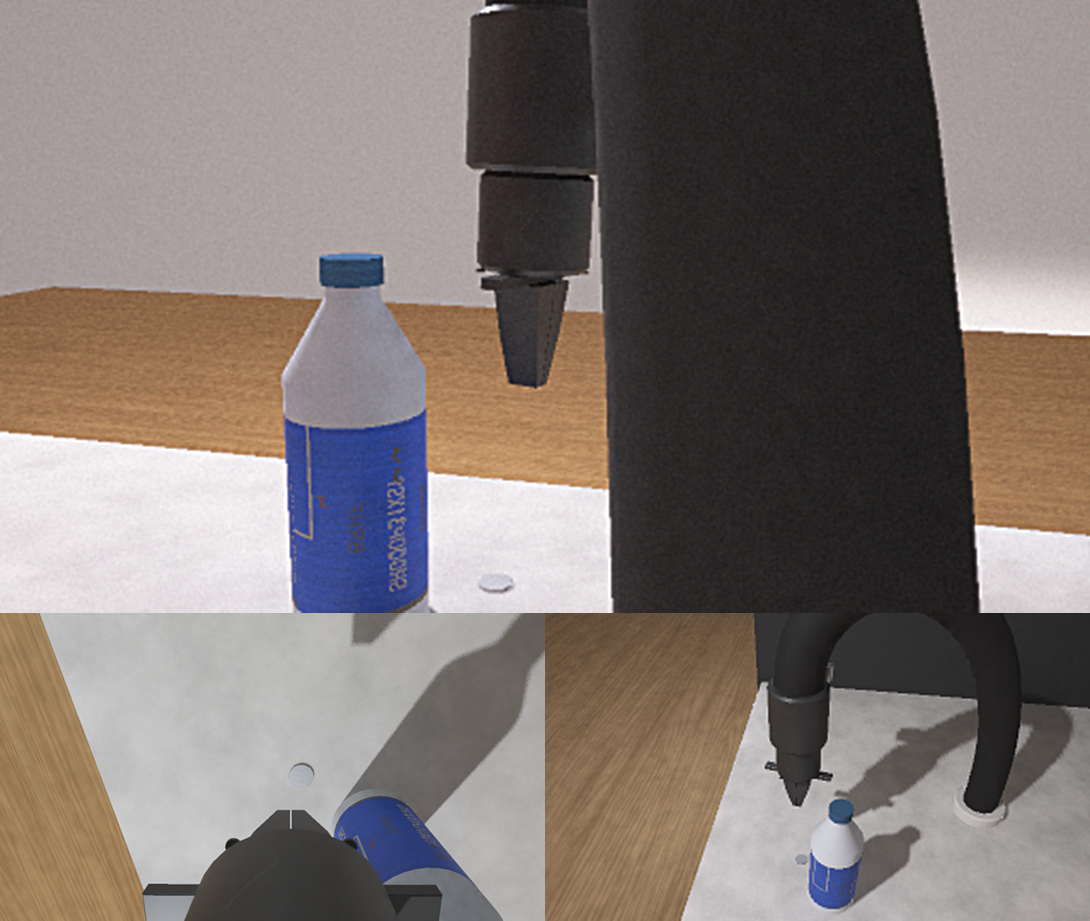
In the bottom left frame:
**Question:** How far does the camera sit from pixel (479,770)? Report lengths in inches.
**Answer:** 10.8

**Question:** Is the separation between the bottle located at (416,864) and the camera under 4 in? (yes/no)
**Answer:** No

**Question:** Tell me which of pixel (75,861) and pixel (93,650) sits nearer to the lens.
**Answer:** pixel (93,650)

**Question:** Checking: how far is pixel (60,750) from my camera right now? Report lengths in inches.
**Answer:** 37.3

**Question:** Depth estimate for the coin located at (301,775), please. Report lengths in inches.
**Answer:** 10.9

